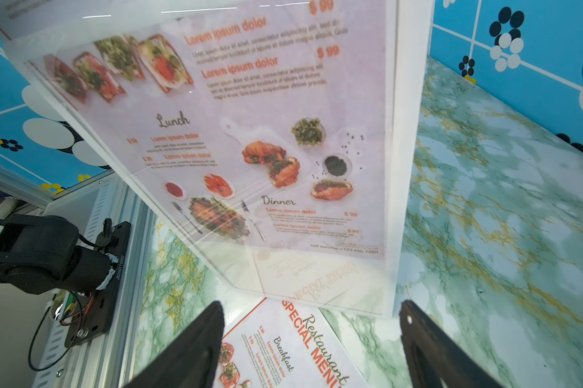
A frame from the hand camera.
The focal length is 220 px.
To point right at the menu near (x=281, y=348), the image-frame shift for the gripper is down.
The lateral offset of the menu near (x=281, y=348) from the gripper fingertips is 3.2 cm to the left.
